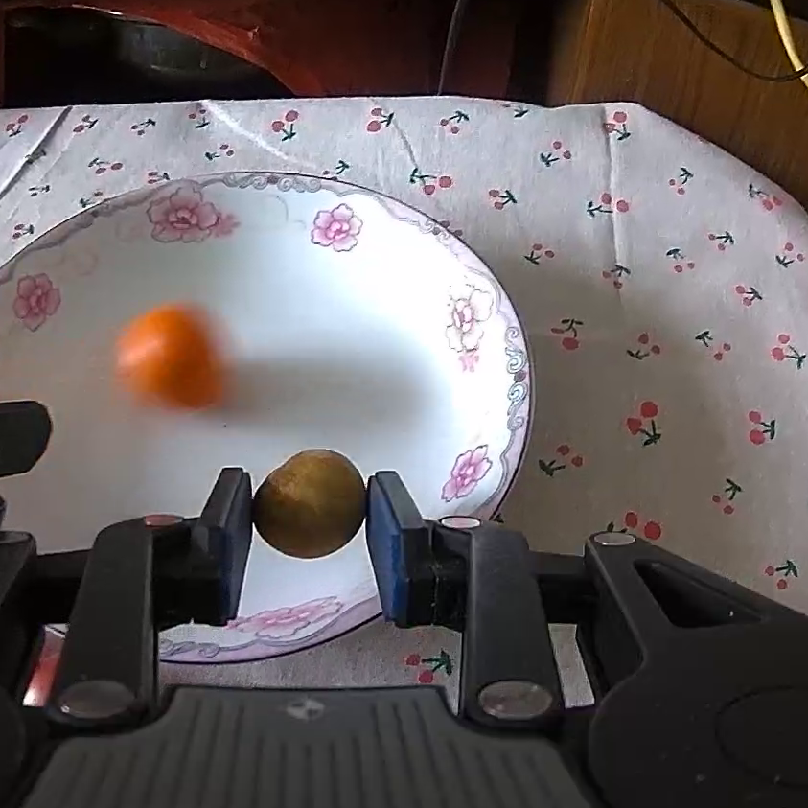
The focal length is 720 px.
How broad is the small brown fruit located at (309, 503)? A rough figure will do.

Best guess: 0.02 meters.

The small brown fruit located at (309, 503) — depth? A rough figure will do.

Looks like 0.14 meters.

